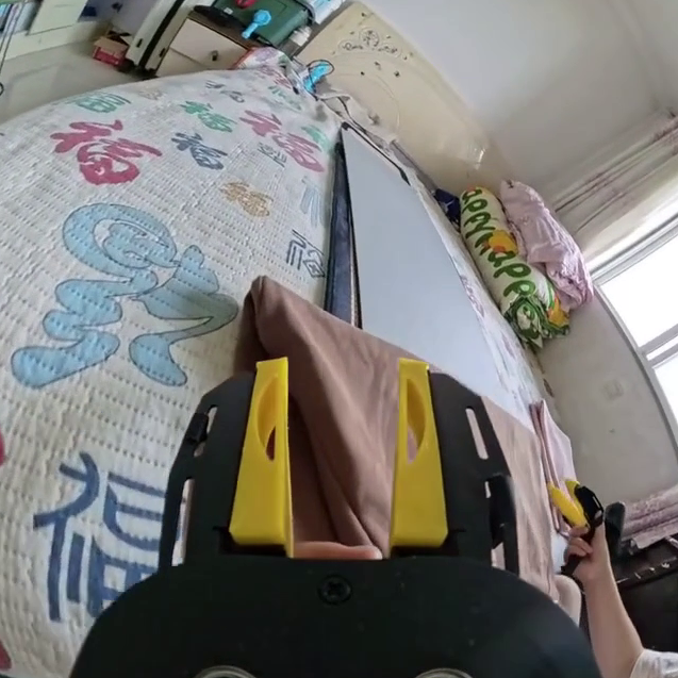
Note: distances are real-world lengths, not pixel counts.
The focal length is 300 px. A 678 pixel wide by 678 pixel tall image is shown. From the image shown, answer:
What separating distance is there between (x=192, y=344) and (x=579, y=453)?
257.1 cm

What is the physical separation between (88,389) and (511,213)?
2.880 metres

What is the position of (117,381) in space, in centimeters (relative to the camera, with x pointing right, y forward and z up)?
(-19.5, 22.0, -3.5)

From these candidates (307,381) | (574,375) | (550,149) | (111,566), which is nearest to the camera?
(111,566)

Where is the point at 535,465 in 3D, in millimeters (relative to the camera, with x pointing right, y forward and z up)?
(550, 679, -346)

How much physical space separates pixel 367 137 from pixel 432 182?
1.078 m

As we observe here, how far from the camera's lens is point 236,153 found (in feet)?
1.867

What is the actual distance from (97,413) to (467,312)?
108.2 centimetres

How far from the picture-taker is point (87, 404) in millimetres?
189

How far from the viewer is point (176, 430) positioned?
240mm

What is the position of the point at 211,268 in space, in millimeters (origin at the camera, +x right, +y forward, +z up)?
(-166, 366, 93)

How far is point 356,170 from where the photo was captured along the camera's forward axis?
3.485 ft

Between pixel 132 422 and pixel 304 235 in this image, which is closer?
pixel 132 422

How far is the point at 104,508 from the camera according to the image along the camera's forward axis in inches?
6.17

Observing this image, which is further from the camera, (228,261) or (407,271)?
(407,271)

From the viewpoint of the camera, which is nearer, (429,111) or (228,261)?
(228,261)

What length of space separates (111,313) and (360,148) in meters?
1.614

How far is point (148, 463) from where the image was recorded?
0.203 meters

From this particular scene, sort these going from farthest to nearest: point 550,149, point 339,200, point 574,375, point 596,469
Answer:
1. point 550,149
2. point 574,375
3. point 596,469
4. point 339,200

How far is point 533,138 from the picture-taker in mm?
2447

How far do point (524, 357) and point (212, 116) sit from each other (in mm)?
2176

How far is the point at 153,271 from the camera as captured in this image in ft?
0.994

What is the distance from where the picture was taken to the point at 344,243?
0.640 meters
